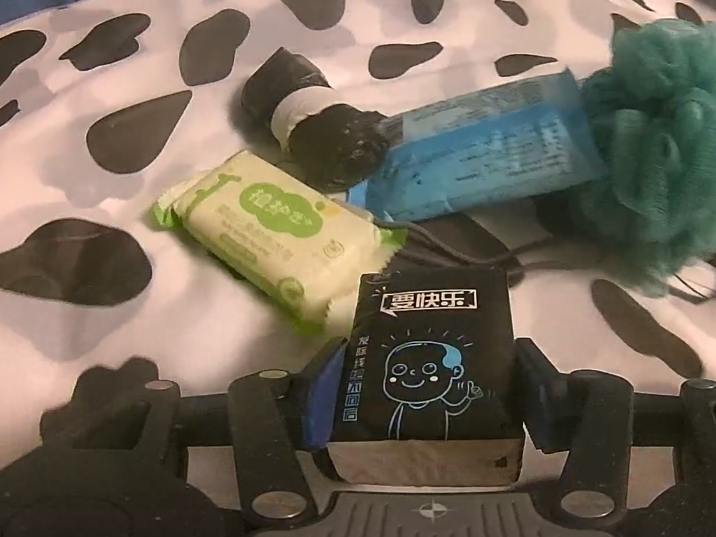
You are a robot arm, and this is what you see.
[request] If this were one lens of a stereo pair, which would show the larger disparity between left and right images: the black tissue pack at (x=430, y=366) or the blue packet at (x=486, y=149)?
[reply] The black tissue pack
[request] If the teal bath pouf at (x=675, y=156) is going to bump into the green wipes pack at (x=275, y=233) by moving sideways, it has to move which way in the picture, left or right?
[reply] Left
[request] Suppose the black tissue pack at (x=430, y=366) is pushed on its right side, camera view. Does it slide toward the green wipes pack at (x=275, y=233)?
[reply] Yes
[request] After releasing the teal bath pouf at (x=675, y=156), which way in the camera image should the wrist move to get to the blue packet at (x=486, y=149), left or right?
[reply] Left
[request] If x were measured rightward from the left edge, which of the blue packet at (x=486, y=149) and the image centre would have the higher x, the centre or the object?
[reply] The object
[request] If you pan a magnifier downward starting at the photo's top edge, which of the black tissue pack at (x=430, y=366) or the blue packet at (x=486, y=149) does it pass over first?
[reply] The blue packet
